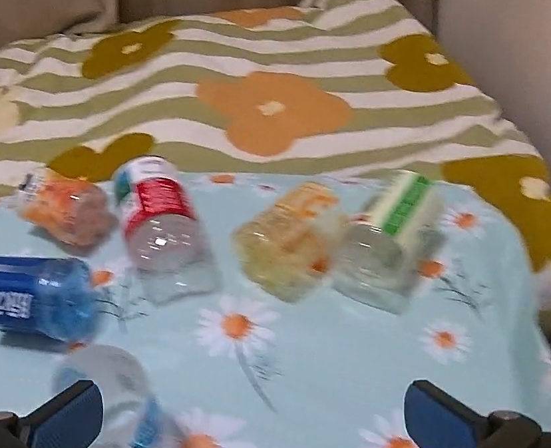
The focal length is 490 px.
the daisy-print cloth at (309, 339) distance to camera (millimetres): 366
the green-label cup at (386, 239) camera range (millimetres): 364
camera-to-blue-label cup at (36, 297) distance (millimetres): 327
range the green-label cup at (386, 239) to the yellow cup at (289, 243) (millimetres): 73
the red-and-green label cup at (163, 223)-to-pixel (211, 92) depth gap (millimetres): 556
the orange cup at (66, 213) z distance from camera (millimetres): 406
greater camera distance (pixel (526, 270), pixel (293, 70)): pixel (293, 70)
